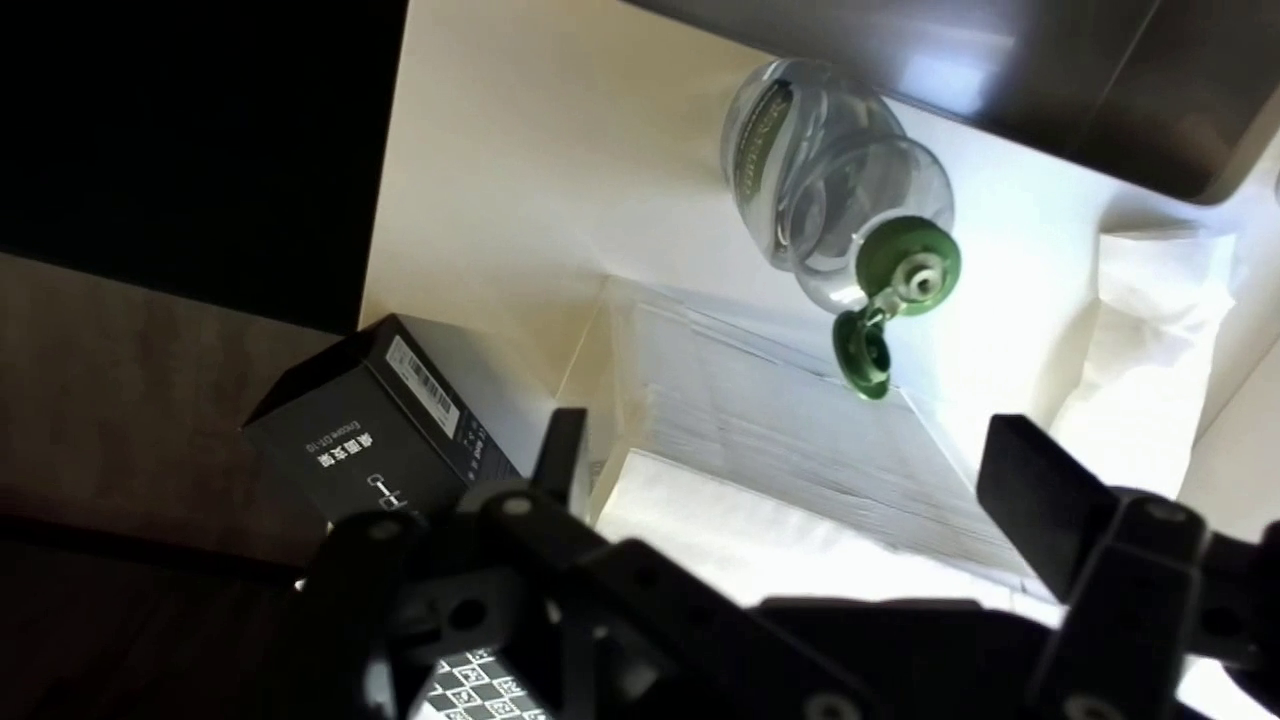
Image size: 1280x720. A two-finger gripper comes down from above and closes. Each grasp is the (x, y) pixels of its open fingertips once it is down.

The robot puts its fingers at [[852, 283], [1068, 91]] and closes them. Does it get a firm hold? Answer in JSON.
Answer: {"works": false, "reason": "finger_hits_object"}

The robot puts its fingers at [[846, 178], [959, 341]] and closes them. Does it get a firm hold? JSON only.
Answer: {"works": true}

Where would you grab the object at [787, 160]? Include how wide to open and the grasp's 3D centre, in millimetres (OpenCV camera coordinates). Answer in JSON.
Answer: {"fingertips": [[783, 368], [994, 177]], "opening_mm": 85, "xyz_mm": [74, -27, 230]}

